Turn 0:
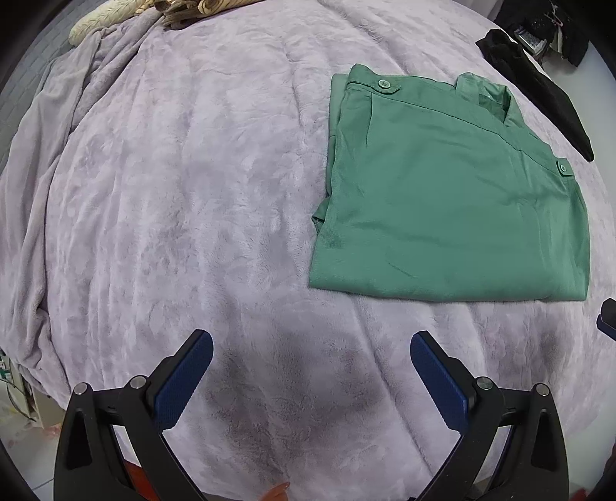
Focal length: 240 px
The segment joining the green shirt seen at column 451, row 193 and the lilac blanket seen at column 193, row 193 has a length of 33.9 centimetres.
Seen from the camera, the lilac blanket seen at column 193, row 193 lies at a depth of 27.7 centimetres.
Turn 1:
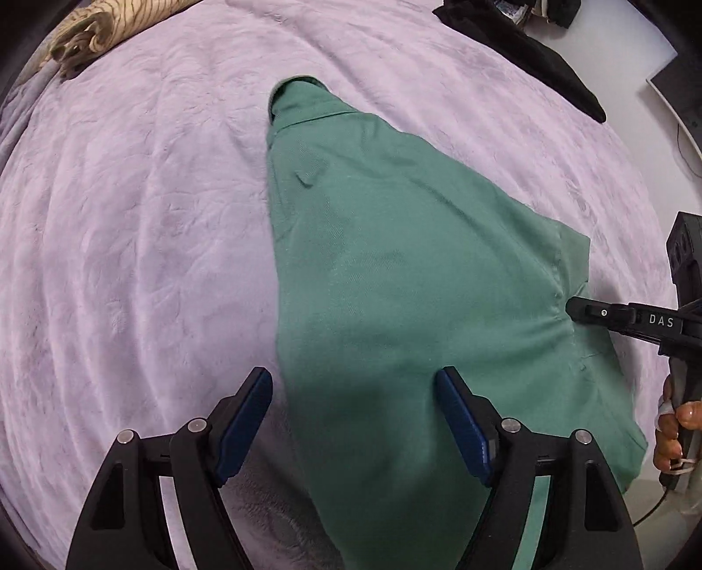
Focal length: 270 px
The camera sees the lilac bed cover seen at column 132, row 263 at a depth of 10.2 centimetres.
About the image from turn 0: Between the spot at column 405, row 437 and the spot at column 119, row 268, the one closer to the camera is the spot at column 405, row 437.
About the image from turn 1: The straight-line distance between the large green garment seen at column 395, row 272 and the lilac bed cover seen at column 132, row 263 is 13.1 centimetres.
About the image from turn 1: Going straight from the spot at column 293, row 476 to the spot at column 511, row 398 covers 11.0 centimetres.
